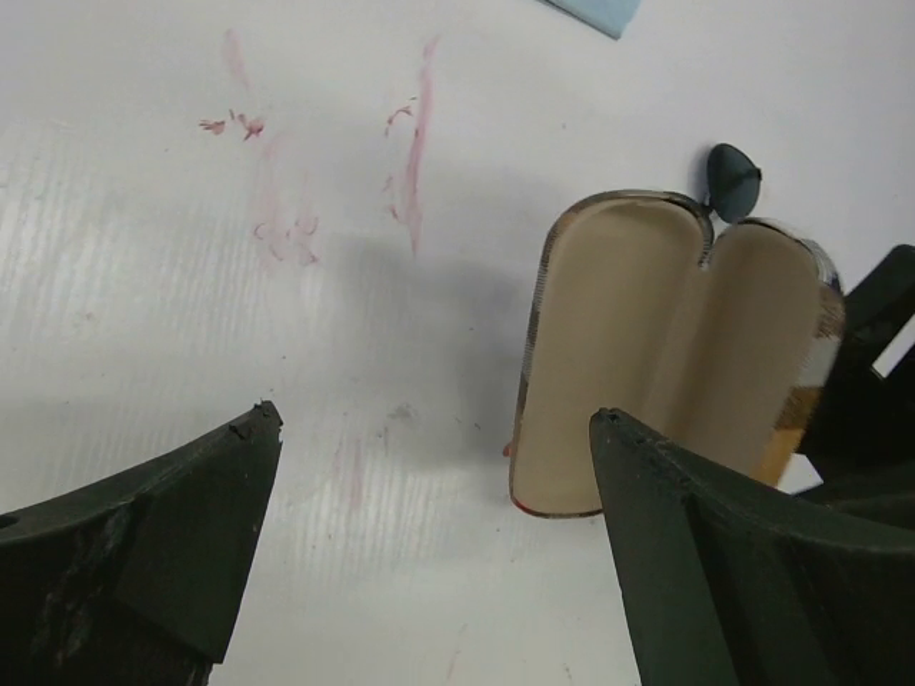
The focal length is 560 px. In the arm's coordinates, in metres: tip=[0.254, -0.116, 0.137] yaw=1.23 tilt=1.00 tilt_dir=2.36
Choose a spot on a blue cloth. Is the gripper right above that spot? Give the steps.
Blue cloth: pixel (615, 22)
Where the gripper would land: (295, 389)
Error right in the picture ≈ 0.203 m
Error up in the picture ≈ 0.225 m
Picture right, in the arm's axes = (cos(yaw), sin(yaw)) = (cos(1.23), sin(1.23)) = (0.334, 0.942)
Picture up, in the arm's axes = (-sin(yaw), cos(yaw)) = (-0.942, 0.334)
Move = error right × picture right + error up × picture up = 0.203 × (0.334, 0.942) + 0.225 × (-0.942, 0.334) = (-0.144, 0.266) m
New position = tip + move = (0.254, -0.116) + (-0.144, 0.266) = (0.110, 0.150) m
Length of the move = √((-0.144)² + 0.266²) = 0.302 m
Lined up (within 0.02 m)? 0.302 ≥ 0.02, so no
